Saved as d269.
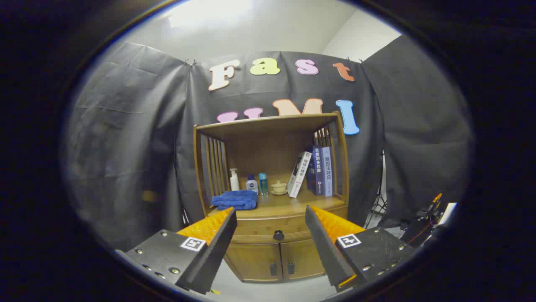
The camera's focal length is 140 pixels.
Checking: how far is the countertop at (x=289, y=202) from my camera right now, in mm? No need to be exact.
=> 580 mm
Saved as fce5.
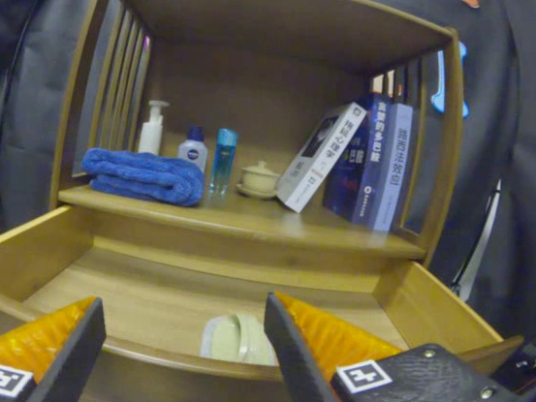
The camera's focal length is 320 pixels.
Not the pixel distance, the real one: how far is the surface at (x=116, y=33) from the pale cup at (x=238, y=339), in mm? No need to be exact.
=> 543 mm
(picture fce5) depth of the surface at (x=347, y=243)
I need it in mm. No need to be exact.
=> 418 mm
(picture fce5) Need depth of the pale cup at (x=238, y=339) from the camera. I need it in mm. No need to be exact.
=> 297 mm
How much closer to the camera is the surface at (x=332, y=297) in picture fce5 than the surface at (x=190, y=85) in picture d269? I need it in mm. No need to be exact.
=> 388 mm
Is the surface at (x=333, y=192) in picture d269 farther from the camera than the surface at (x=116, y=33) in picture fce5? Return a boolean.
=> True
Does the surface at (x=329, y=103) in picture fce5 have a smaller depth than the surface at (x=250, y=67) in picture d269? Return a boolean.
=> True
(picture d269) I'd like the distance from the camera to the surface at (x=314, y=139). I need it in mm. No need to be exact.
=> 786 mm
